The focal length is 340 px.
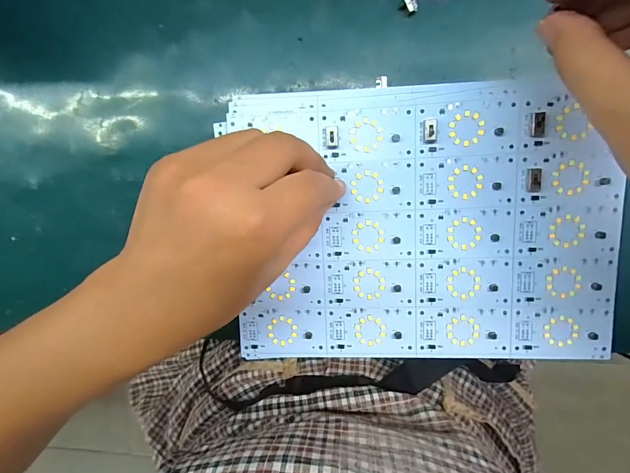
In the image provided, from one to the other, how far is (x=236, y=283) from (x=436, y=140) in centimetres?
14.7

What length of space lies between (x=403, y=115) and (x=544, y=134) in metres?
0.083

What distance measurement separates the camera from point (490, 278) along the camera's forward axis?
8.52 inches

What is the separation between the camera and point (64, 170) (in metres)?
0.305

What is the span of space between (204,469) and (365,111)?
21.7 cm

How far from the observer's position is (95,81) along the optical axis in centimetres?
28.8

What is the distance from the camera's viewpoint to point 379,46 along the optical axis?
0.862ft

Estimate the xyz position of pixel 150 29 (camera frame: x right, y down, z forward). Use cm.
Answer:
(-13.6, -17.1, 27.9)

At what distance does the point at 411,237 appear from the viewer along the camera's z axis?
219 millimetres

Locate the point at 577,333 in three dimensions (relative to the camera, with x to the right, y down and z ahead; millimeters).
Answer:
(166, 61, 214)

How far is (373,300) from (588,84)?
0.510 feet

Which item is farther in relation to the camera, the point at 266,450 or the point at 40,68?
the point at 40,68

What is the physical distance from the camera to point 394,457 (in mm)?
176

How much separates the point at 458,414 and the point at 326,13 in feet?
1.121

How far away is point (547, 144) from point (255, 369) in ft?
0.914

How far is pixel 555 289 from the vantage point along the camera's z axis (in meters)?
0.213

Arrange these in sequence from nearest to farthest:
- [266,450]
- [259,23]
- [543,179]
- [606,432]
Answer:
[266,450], [543,179], [259,23], [606,432]

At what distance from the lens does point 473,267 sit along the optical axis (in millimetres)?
217

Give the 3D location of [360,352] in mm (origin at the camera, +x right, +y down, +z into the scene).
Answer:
(31, 79, 230)

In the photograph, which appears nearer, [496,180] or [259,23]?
[496,180]

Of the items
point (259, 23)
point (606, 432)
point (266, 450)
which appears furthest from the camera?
point (606, 432)

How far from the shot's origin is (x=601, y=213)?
20.3 cm

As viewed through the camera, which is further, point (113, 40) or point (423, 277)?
point (113, 40)
